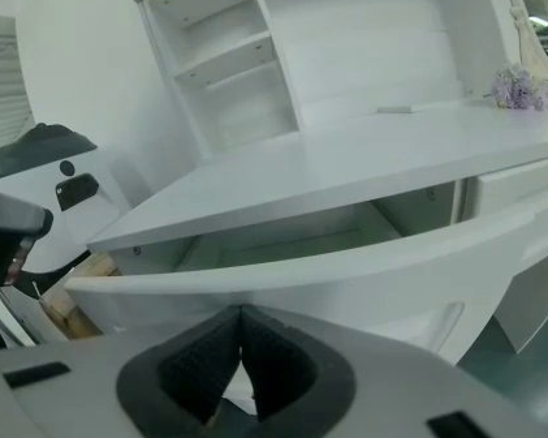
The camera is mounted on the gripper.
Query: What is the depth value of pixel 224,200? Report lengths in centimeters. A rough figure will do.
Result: 16
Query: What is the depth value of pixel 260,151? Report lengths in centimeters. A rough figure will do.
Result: 37
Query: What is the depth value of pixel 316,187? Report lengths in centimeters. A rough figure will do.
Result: 14
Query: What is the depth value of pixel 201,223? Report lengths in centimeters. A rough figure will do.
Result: 14
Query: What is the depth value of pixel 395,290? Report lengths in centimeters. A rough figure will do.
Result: 11
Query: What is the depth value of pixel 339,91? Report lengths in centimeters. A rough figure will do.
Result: 58
